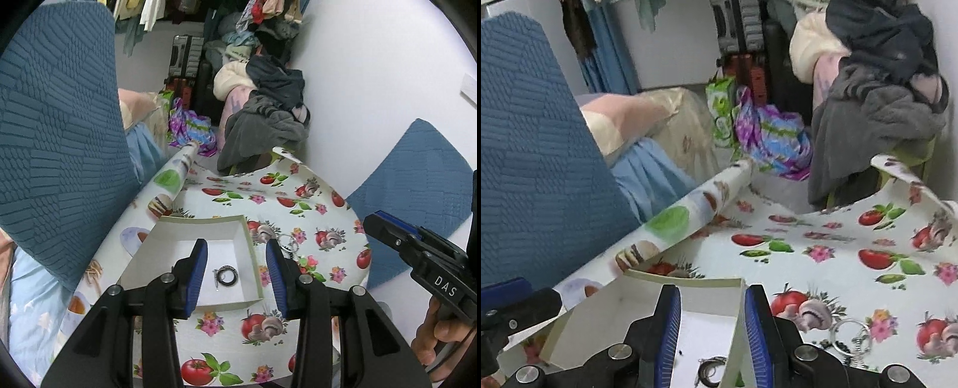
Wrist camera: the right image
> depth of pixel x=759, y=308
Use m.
0.104 m
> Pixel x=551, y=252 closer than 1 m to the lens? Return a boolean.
true
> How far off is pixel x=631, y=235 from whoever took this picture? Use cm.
50.0 cm
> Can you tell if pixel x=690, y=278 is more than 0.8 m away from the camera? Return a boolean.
false
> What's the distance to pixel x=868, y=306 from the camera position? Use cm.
41.9 cm
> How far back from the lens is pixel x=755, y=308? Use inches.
4.1 in
